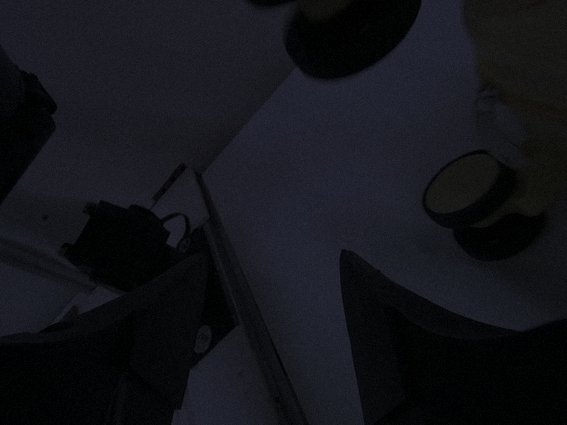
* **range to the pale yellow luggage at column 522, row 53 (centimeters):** 15.5
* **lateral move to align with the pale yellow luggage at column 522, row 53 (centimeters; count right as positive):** +11.2
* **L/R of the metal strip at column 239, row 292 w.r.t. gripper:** left
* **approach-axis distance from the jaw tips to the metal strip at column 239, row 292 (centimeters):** 10.1
